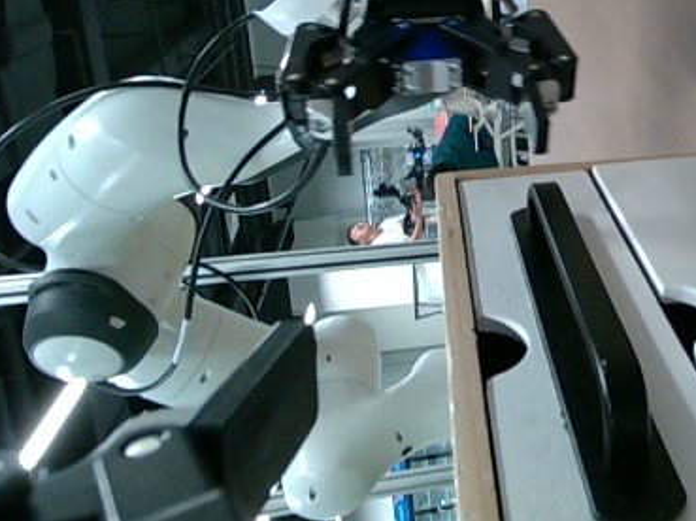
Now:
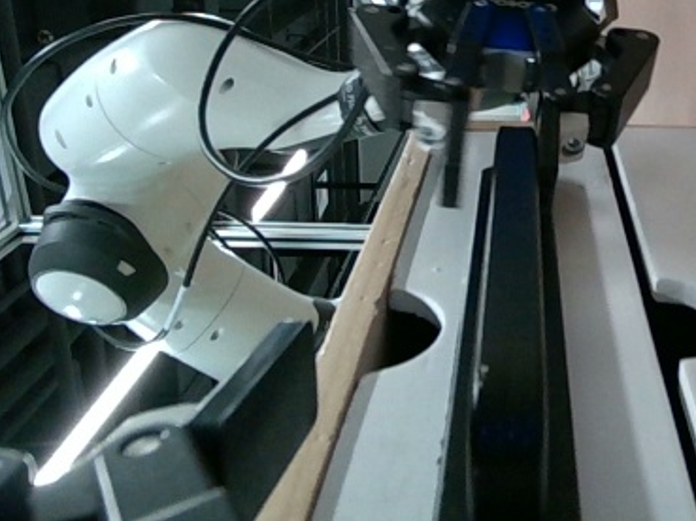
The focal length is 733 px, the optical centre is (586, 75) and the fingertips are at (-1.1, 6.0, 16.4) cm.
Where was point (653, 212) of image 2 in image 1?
[645, 234]
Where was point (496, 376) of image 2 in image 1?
[612, 366]
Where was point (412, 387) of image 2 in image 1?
[524, 383]
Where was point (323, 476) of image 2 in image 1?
[492, 445]
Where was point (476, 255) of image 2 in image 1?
[534, 285]
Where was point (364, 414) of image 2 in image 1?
[501, 405]
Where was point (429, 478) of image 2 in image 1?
[563, 437]
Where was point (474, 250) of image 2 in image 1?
[532, 280]
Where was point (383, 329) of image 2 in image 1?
[480, 347]
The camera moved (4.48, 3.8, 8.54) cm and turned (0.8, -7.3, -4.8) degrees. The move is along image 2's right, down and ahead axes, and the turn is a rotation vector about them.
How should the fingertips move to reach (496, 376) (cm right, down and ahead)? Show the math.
Same point in image 1: (612, 366)
Lens distortion: small
Corrected for the turn = (612, 366) rotated by (-0.8, 7.3, 4.8) degrees = (681, 386)
Parallax in x = 681 - 496 = 185 px
Pixels from centre = 681 - 586 = 95 px
Depth = (focal length * move right - pixels from centre * move ahead) / parallax = (733 * 4.48 - 95 * 8.54) / 185 = (3283.84 - 811.3) / 185 = 2472.54 / 185 = 13.4 cm
Right of the camera = (x - centre x) * depth / focal length = (496 - 586) * 13.4 / 733 = -1.6 cm
Down from the camera = (y - centre y) * depth / focal length = (376 - 75) * 13.4 / 733 = 5.5 cm
From the fingertips = (right, down, depth) - fingertips = (-1.6, 5.5, 13.4) - (-1.1, 6.0, 16.4) = (-0.5, -0.5, -3.0) cm
Would closing now pinch that exact spot? maybe
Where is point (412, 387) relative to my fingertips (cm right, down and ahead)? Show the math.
Same point in image 1: (524, 383)
Lens distortion: small
Corrected for the turn = (524, 383) rotated by (-0.8, 7.3, 4.8) degrees = (591, 391)
Parallax in x = 591 - 412 = 179 px
Pixels from centre = 591 - 586 = 5 px
Depth = (focal length * move right - pixels from centre * move ahead) / parallax = (733 * 4.48 - 5 * 8.54) / 179 = (3283.84 - 42.7) / 179 = 3241.14 / 179 = 18.1 cm
Right of the camera = (x - centre x) * depth / focal length = (412 - 586) * 18.1 / 733 = -4.3 cm
Down from the camera = (y - centre y) * depth / focal length = (387 - 75) * 18.1 / 733 = 7.7 cm
From the fingertips = (right, down, depth) - fingertips = (-4.3, 7.7, 18.1) - (-1.1, 6.0, 16.4) = (-3.2, 1.7, 1.7) cm
Would closing now pinch that exact spot? no
